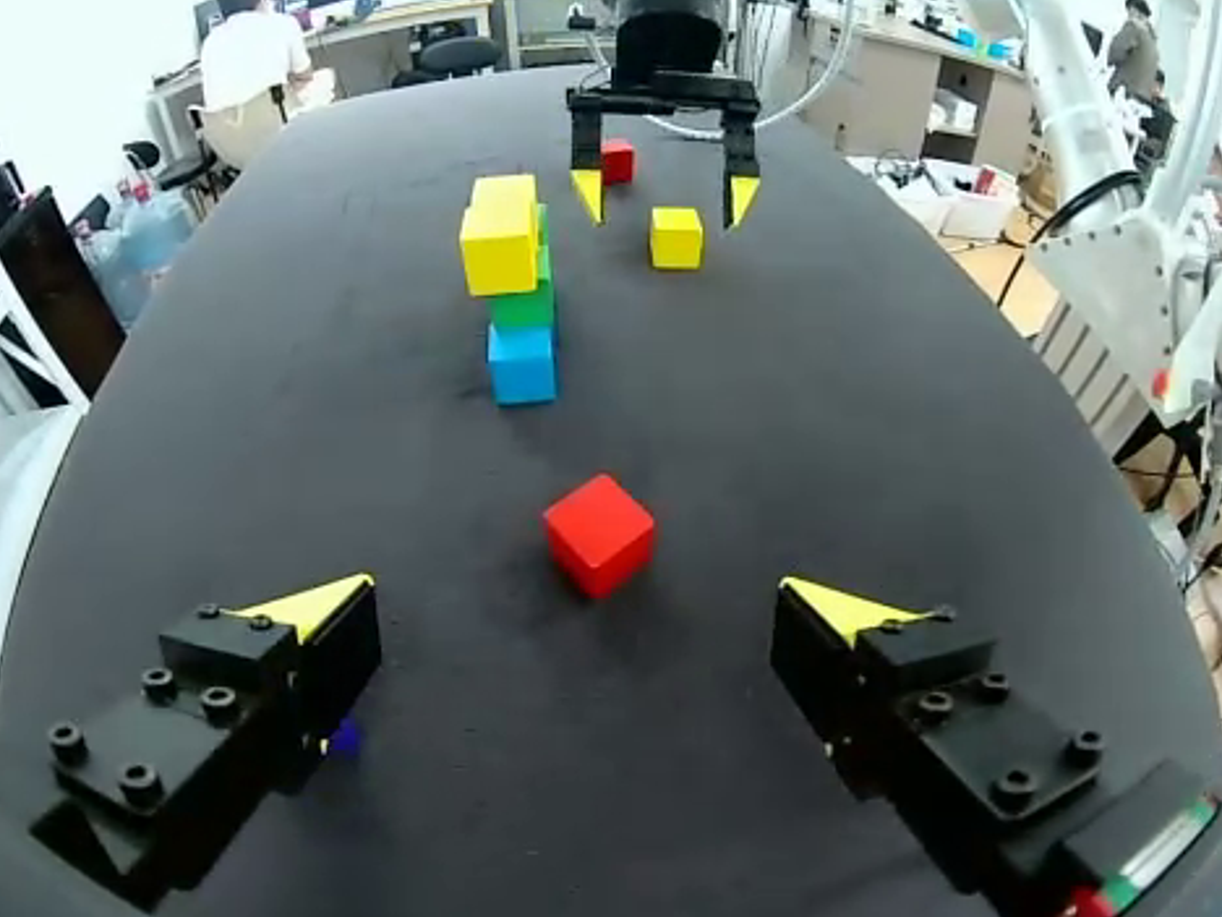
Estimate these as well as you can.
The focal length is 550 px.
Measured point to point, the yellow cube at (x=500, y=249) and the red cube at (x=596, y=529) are 12.1 centimeters apart.
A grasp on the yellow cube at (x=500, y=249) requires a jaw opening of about 3.0 centimeters.
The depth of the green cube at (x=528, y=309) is 26.4 centimeters.
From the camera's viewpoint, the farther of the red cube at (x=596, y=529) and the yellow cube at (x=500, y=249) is the yellow cube.
